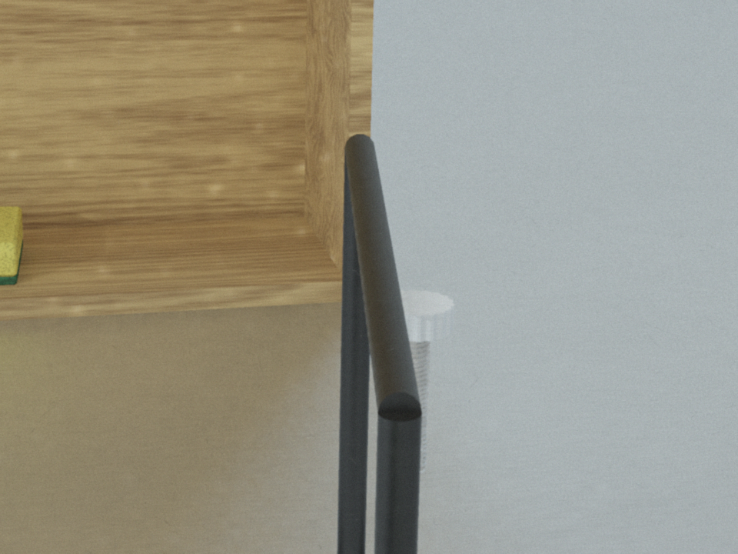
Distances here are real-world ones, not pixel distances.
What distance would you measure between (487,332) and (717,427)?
0.671ft

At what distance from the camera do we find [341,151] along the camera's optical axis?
142.0cm

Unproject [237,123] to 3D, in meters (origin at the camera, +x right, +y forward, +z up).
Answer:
(-0.099, 1.533, 0.115)

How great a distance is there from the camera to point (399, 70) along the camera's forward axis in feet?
6.92

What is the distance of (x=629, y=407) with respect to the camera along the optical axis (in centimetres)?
126.0

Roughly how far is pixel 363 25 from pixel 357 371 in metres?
0.47

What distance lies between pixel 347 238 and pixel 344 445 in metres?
0.10

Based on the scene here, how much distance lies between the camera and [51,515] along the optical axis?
1099mm

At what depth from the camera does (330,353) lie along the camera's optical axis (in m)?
1.34

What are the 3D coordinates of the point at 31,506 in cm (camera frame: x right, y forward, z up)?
(-18.3, 110.8, -12.5)

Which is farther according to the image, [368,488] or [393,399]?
[368,488]

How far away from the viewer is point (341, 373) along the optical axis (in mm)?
961

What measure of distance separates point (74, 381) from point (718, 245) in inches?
21.61

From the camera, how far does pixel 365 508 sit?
0.98 m

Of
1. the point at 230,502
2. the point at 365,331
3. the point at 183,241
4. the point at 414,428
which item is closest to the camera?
the point at 414,428

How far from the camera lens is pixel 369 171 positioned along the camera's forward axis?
0.87 metres

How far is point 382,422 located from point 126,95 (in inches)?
35.89

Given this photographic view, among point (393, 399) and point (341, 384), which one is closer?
point (393, 399)

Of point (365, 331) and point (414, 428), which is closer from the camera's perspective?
point (414, 428)

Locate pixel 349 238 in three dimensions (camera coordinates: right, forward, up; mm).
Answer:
(-9, 936, 18)

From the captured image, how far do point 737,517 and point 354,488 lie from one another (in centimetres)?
25.3

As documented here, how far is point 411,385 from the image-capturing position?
0.64 m

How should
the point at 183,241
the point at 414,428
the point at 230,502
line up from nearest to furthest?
1. the point at 414,428
2. the point at 230,502
3. the point at 183,241
